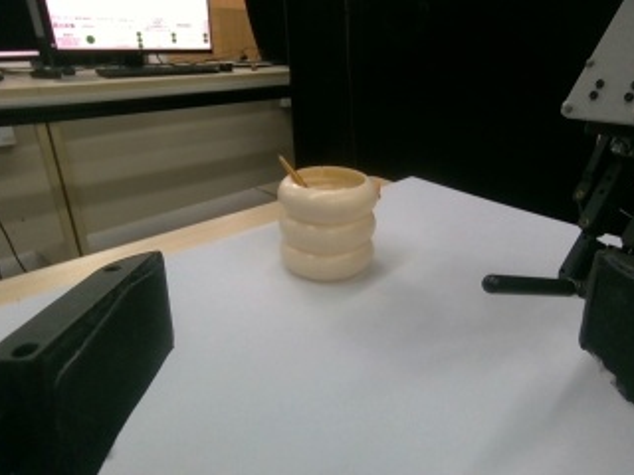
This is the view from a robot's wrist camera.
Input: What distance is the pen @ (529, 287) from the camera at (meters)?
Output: 0.259 metres
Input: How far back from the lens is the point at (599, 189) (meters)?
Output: 0.286 metres
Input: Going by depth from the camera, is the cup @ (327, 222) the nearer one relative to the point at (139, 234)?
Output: yes
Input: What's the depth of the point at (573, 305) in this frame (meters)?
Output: 0.411 metres
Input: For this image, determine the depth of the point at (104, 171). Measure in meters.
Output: 1.515 metres
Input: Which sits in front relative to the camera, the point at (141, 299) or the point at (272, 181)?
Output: the point at (141, 299)
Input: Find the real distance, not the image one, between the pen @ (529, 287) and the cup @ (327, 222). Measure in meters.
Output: 0.203 metres
